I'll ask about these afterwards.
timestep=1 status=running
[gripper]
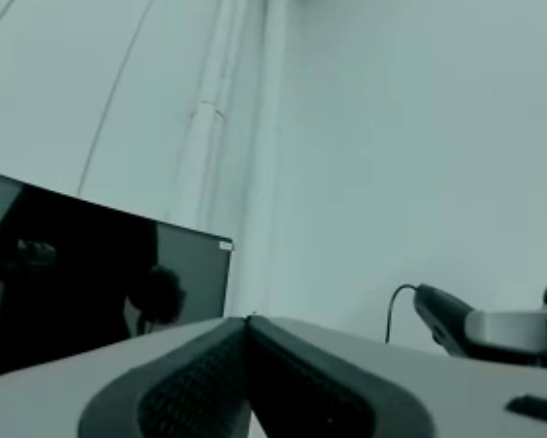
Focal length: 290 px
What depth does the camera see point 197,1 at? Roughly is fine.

76 centimetres

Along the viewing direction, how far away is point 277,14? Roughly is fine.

97 centimetres

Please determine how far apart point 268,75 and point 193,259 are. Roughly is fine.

70 centimetres

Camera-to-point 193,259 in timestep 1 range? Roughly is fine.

42 centimetres

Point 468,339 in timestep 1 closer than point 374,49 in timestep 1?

yep

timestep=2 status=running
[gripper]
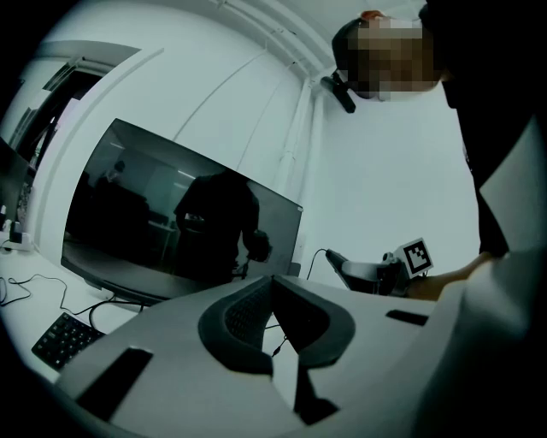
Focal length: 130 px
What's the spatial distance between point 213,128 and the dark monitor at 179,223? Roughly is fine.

49 centimetres

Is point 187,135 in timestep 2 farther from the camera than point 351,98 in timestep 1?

nope

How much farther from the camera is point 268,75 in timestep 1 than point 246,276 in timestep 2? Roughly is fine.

55 centimetres

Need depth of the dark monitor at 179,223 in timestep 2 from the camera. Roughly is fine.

24 centimetres

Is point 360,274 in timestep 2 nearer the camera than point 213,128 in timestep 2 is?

yep

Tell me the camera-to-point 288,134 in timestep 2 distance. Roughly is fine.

74 centimetres

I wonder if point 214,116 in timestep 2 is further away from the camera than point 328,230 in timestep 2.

nope

